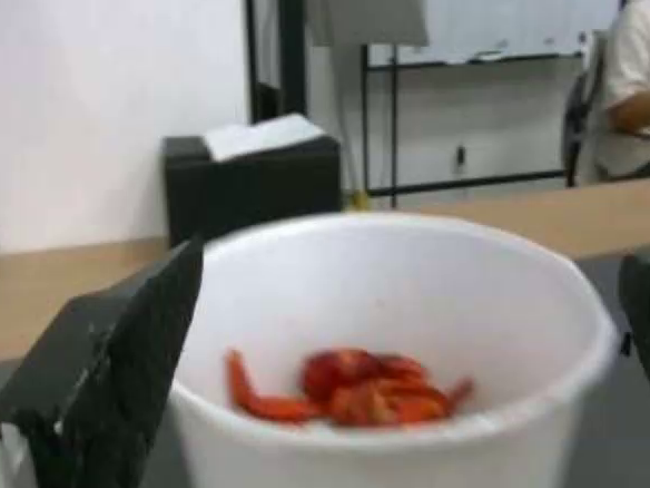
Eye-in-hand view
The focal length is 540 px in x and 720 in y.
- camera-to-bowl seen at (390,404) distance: 0.333 meters
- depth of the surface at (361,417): 0.320 meters
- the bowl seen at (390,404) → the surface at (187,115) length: 0.464 meters
